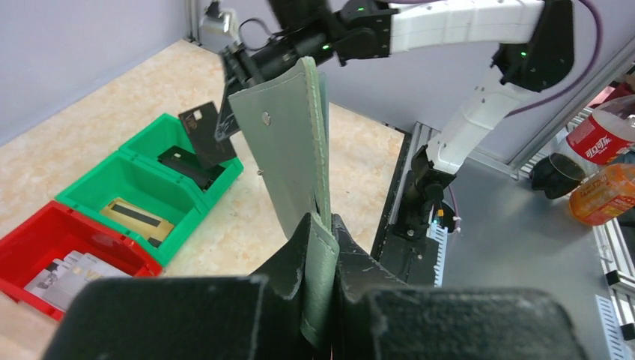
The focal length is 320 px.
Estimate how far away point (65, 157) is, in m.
0.603
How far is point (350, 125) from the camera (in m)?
0.863
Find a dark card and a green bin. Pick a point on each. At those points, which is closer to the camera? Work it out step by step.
Dark card: at (215, 151), depth: about 46.9 cm
Green bin: at (122, 178), depth: about 56.7 cm
Compare the depths: 46.9 < 56.7
Closer: dark card
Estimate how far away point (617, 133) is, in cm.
68.5
